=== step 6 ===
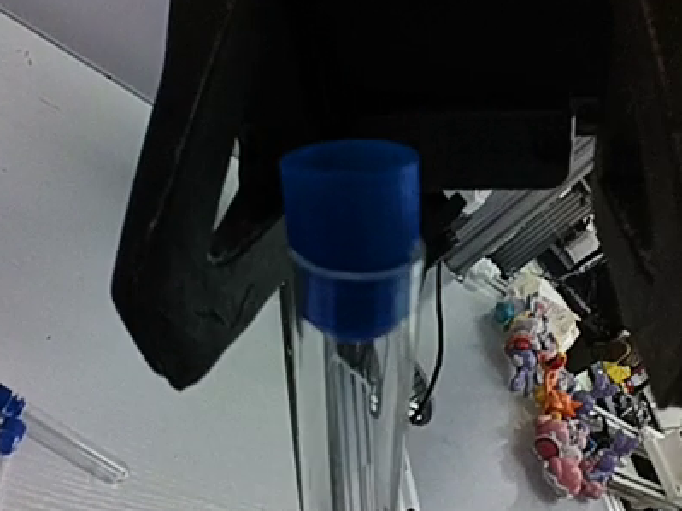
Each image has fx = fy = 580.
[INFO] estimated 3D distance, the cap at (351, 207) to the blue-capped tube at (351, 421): 2.3 cm
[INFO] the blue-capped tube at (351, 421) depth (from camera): 5.6 cm
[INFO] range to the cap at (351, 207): 4.7 cm
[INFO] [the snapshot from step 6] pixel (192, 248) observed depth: 6.8 cm
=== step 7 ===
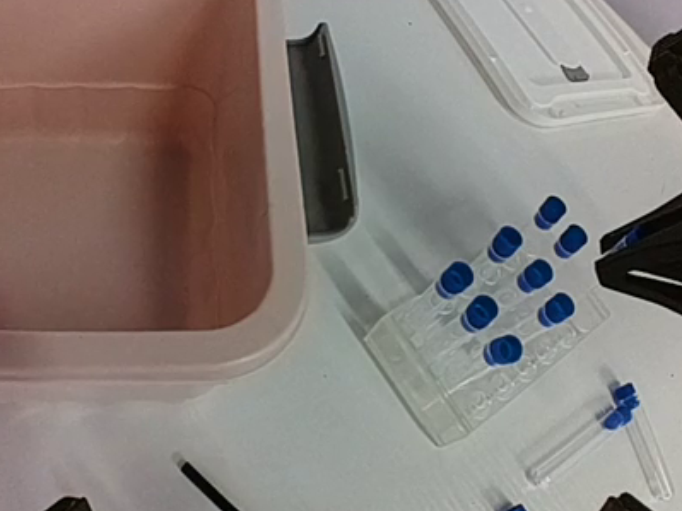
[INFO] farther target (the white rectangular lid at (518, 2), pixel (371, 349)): the white rectangular lid at (518, 2)
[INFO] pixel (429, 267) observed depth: 35.9 cm
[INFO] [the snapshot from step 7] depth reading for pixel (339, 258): 34.6 cm
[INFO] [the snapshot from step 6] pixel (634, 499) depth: 80.1 cm
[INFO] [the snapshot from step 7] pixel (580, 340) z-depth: 36.1 cm
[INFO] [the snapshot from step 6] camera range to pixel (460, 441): 54.6 cm
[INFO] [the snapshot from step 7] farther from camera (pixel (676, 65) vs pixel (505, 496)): pixel (505, 496)
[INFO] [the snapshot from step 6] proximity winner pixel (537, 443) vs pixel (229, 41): pixel (229, 41)
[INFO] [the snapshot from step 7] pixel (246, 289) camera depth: 17.8 cm
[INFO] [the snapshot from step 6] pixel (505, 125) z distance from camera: 11.7 cm
